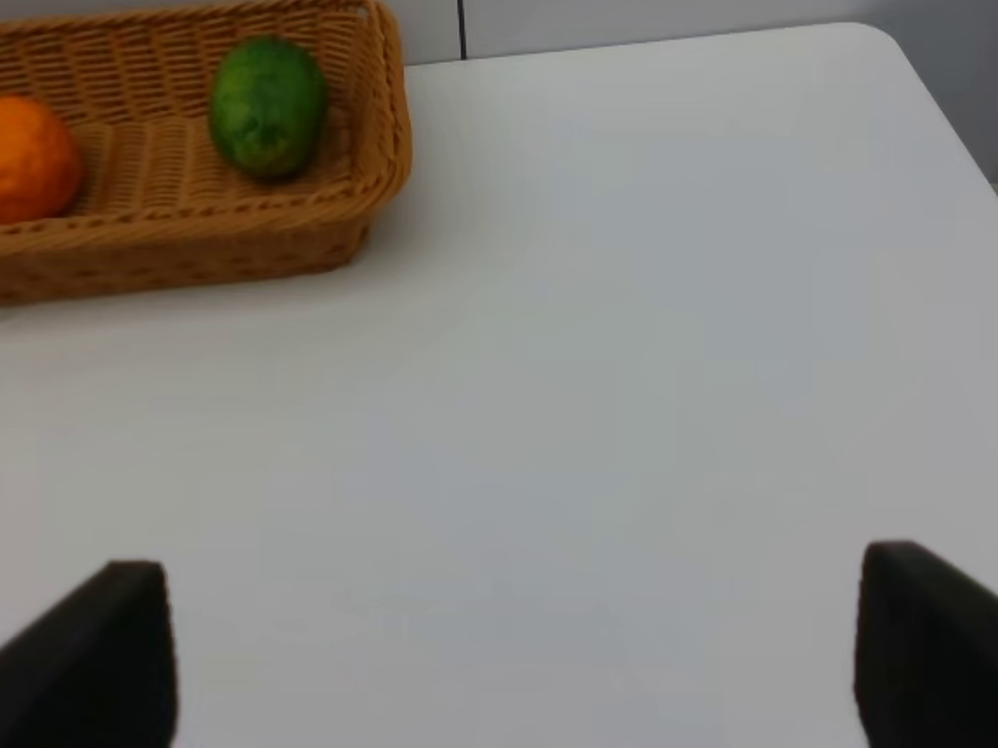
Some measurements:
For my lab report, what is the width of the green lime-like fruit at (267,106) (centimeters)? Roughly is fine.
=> I'd estimate 6 centimeters.
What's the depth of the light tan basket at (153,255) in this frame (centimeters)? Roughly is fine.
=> That's 47 centimeters.
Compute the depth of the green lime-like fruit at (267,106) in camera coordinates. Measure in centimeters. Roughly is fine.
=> The depth is 49 centimeters.
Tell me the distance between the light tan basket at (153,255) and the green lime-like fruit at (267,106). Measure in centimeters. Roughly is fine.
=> That's roughly 9 centimeters.
